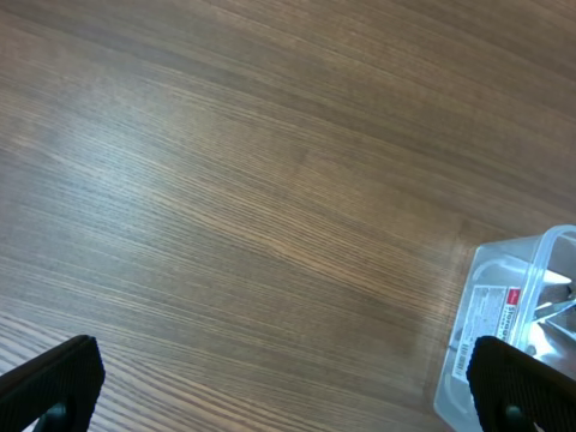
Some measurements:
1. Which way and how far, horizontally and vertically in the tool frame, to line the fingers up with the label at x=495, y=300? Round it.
Right: 16cm and down: 12cm.
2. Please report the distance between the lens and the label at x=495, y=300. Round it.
~31cm.
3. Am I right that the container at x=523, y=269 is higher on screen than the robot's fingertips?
Yes.
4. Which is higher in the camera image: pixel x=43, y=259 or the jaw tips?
Pixel x=43, y=259.
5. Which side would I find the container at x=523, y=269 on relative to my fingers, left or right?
Right.
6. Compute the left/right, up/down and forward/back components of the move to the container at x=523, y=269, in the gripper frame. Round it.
Right: 17cm, down: 9cm and forward: 17cm.
